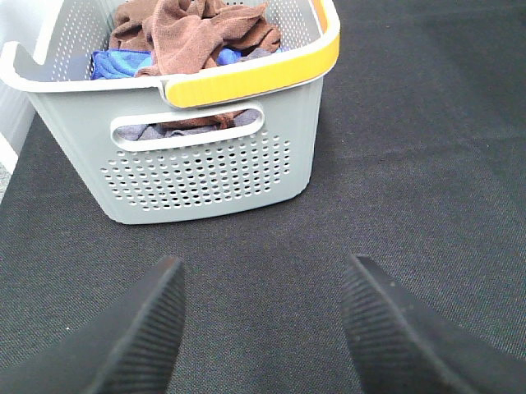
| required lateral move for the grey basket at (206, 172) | left |
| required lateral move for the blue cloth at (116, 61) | left |
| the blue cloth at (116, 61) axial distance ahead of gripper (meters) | 0.408 |
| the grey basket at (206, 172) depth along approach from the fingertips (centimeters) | 24.9 |
